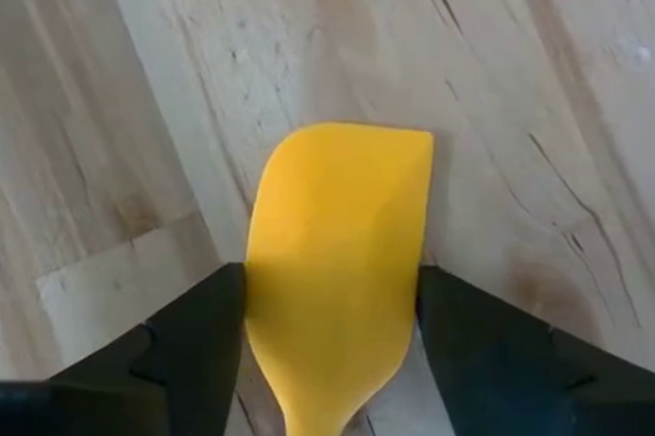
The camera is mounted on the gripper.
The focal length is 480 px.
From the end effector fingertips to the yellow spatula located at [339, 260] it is 0.7 in.
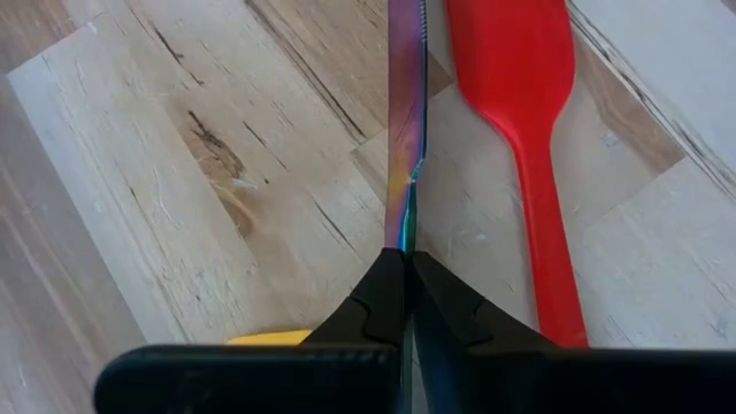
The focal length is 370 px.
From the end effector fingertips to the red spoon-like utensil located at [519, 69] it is 2.8 in.
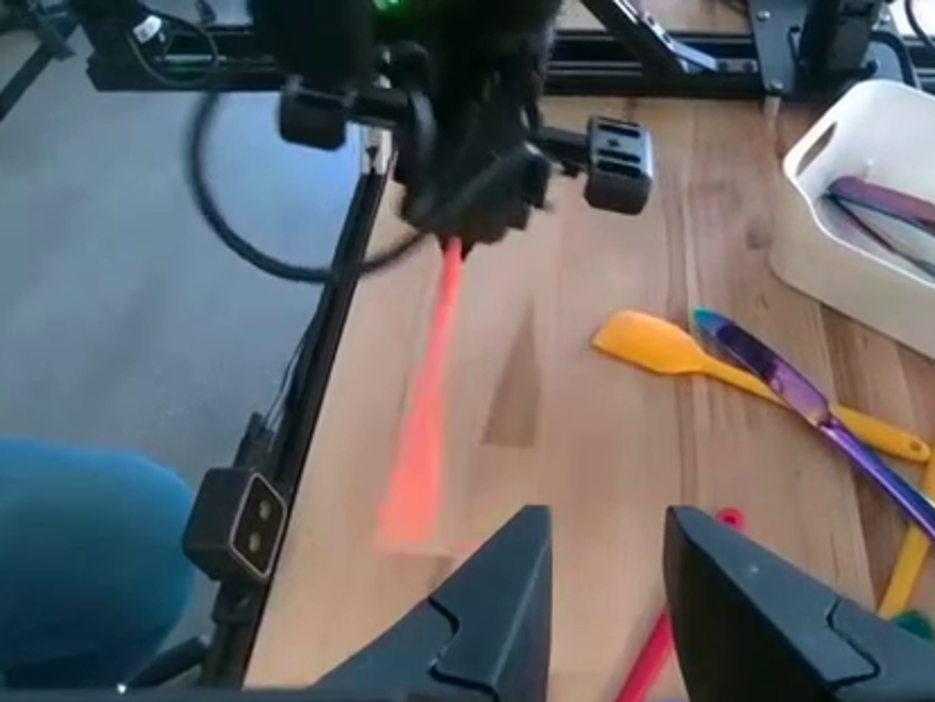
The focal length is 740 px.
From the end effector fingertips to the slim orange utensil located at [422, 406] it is 13.9 in.
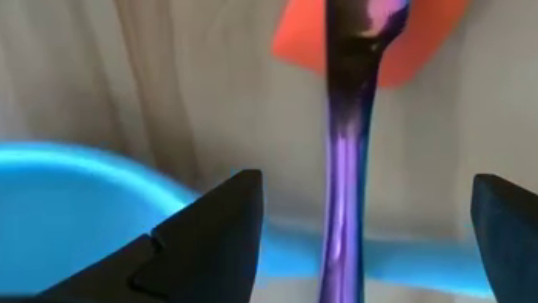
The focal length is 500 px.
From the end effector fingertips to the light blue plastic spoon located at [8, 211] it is 4.0 in.
